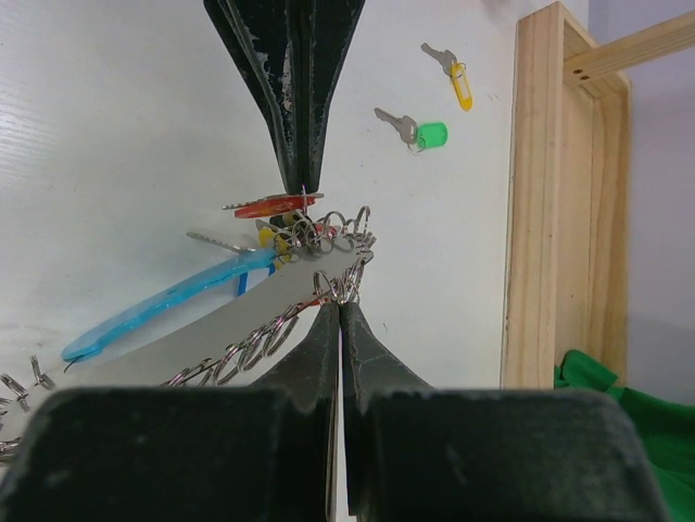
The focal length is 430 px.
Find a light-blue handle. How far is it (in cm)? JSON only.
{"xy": [90, 343], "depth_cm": 22.0}
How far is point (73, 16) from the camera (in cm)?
22.5
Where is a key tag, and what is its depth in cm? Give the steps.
Location: (459, 81)
Endpoints: (456, 64), (467, 111)
Size in pixels = sqrt((467 - 456)^2 + (111 - 64)^2) = 48 px
Real size ≈ 4.9 cm
Distance from the camera = focal length * real size / size in pixels = 430 * 4.9 / 48 = 43.9 cm
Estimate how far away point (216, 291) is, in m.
0.270
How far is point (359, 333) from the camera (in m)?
0.111
